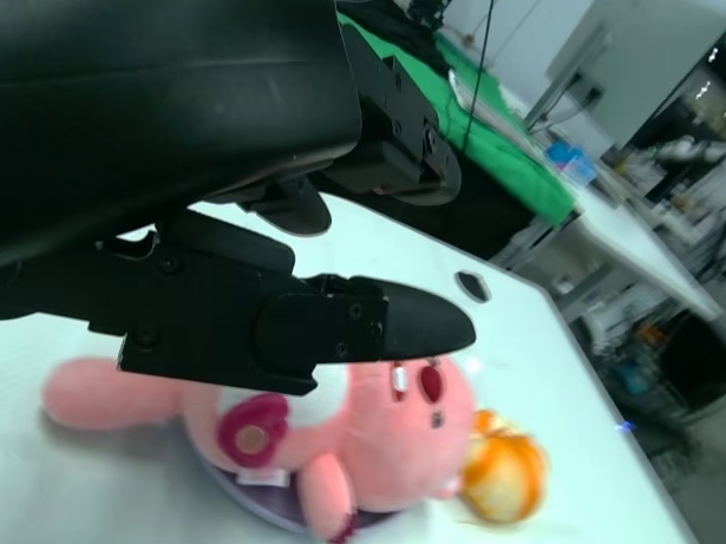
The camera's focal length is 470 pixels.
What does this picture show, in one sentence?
A black robotic gripper hangs over a white table where a pink plush toy lies on a round dish beside an orange and white object, with a cluttered workspace in the background.
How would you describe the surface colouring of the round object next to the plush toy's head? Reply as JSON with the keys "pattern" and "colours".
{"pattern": "patchy", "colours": ["orange", "white"]}
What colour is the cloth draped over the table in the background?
The cloth is green.
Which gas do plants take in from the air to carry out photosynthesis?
Plants take in carbon dioxide.
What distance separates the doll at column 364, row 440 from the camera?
10.4 inches.
